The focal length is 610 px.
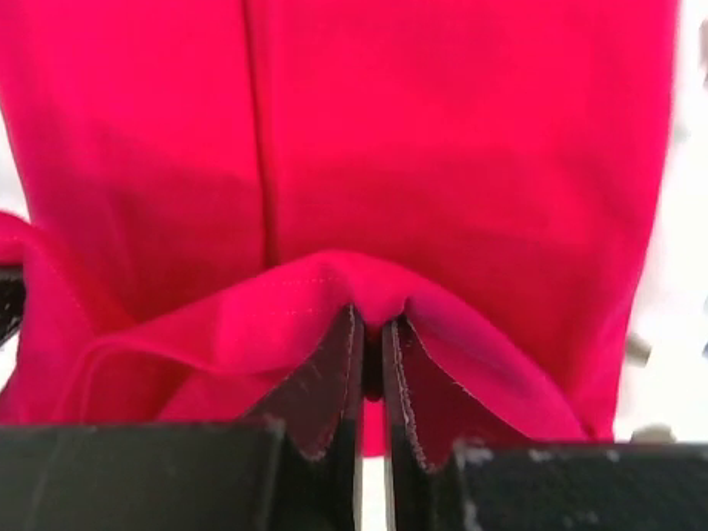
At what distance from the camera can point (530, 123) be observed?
16.5 cm

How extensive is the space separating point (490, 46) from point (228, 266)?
11.3 cm

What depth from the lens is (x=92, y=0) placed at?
0.19 meters

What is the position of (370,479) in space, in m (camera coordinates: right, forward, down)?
(0.007, 0.242, 0.085)

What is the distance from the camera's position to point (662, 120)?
153 mm

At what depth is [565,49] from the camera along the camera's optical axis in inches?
6.10

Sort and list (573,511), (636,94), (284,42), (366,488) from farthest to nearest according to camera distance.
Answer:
(366,488) > (284,42) > (636,94) > (573,511)

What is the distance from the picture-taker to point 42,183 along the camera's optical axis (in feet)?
0.74

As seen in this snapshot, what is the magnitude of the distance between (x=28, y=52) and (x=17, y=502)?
0.22 metres

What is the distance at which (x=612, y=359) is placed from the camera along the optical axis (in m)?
0.18

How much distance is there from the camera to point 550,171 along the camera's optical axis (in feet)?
0.55

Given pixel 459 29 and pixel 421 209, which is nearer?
pixel 459 29

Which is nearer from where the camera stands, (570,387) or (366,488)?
(570,387)

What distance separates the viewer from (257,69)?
7.18 inches

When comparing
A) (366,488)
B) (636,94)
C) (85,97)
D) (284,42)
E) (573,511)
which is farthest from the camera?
(366,488)

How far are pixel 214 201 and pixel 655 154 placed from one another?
136 millimetres

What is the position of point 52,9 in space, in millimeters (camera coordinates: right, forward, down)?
(-99, 198, -84)

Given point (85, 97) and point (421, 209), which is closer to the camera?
point (421, 209)

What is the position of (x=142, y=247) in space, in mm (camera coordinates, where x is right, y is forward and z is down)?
(-77, 222, -7)

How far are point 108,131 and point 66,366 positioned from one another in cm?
8.3

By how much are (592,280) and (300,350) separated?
0.284 ft

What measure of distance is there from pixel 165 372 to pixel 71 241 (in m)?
0.09

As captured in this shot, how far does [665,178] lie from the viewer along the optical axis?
16.3 cm
